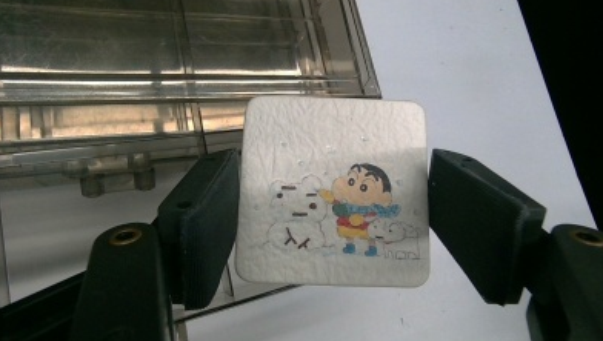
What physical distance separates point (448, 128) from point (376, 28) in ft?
0.377

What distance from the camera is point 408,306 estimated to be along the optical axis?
0.250m

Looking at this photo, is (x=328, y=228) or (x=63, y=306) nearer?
(x=63, y=306)

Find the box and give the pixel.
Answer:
(177,63)

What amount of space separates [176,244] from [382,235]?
0.161ft

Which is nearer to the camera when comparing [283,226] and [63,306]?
[63,306]

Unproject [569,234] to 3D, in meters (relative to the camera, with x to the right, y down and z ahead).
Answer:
(0.053, 0.013, 0.064)

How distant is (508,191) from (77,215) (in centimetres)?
20.5

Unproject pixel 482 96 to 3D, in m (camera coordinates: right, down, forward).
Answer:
(0.189, -0.078, 0.341)

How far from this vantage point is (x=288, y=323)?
0.214 m

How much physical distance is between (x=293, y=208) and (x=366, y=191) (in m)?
0.020

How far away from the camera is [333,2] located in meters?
0.163

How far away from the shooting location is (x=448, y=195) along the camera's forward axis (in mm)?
84

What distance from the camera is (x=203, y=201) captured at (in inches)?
2.72

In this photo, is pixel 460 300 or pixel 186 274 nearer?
pixel 186 274

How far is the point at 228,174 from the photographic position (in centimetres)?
8.4

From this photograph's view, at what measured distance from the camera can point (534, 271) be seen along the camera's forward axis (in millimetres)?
67

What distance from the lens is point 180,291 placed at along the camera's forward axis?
0.068 meters

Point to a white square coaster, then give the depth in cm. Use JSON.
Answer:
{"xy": [333, 192], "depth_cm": 8.8}
